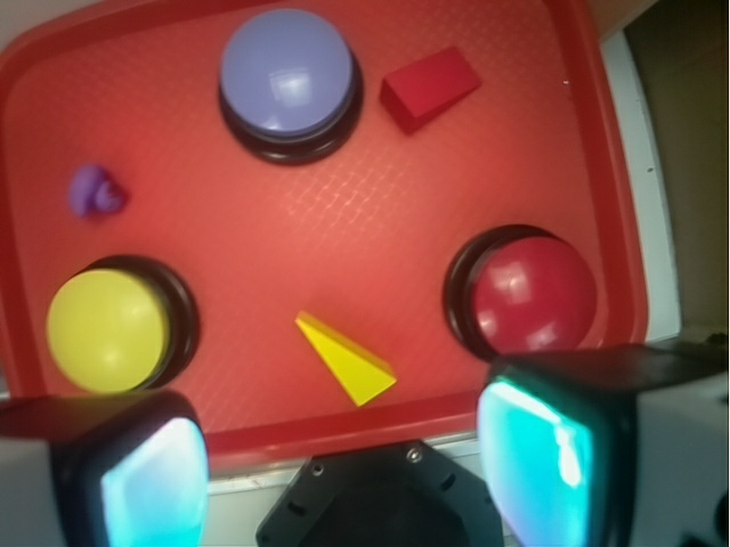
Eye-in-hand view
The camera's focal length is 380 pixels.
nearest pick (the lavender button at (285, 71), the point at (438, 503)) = the lavender button at (285, 71)
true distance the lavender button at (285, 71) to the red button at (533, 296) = 18.0 centimetres
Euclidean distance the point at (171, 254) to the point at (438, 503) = 22.8 centimetres
